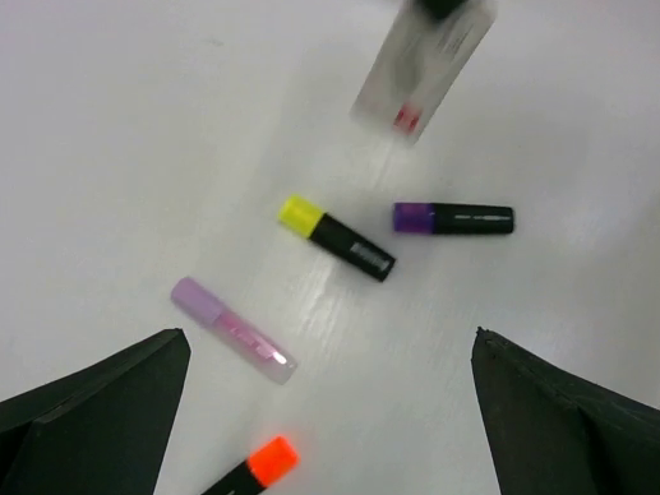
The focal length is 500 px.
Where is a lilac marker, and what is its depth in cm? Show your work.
Location: (232, 331)
Edge pixels: (176, 285), (289, 375)
Apparent size = √((289 − 176)² + (375 − 285)²) = 144 px
Real size ≈ 11.8 cm
Distance = focal length × real size / apparent size = 500 × 11.8 / 144 = 41.0 cm
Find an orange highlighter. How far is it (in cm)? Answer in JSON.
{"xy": [239, 487], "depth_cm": 37.9}
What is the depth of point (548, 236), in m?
0.439
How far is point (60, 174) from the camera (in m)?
0.427
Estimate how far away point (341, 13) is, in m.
0.466
